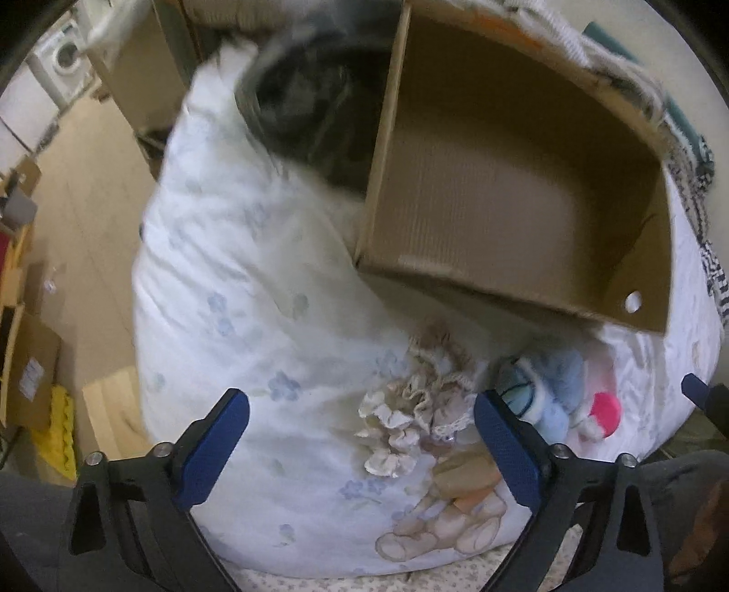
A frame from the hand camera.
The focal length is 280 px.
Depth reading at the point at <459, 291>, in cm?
about 20.5 cm
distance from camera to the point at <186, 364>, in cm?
about 17.7 cm
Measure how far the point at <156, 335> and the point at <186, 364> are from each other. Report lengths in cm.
about 3.7 cm
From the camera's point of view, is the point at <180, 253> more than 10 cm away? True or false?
true
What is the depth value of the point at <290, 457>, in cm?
about 17.2 cm
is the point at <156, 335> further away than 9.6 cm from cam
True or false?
true
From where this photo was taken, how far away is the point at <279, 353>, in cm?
about 18.8 cm
